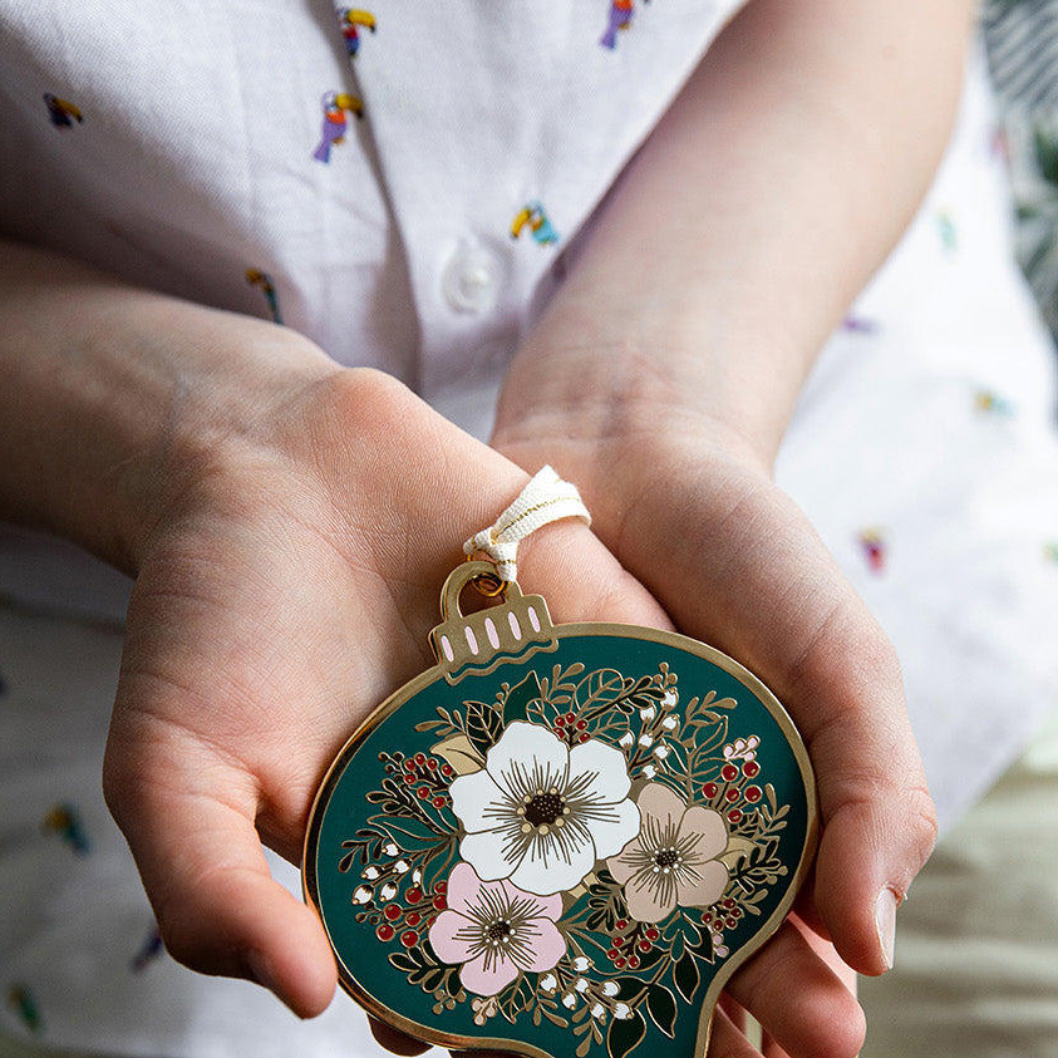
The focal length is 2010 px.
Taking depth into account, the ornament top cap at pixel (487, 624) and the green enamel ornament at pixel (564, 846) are 3.9 centimeters apart.
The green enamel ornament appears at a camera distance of 32.7 centimeters.
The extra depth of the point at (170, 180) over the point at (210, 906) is 7.1 centimeters.
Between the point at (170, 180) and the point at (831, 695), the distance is 15.1 centimeters.
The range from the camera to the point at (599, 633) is 33.2 centimeters.
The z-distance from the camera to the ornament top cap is 33.2 centimeters.
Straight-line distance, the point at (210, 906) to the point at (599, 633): 8.4 centimeters.
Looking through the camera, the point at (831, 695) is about 31.6 centimeters away.
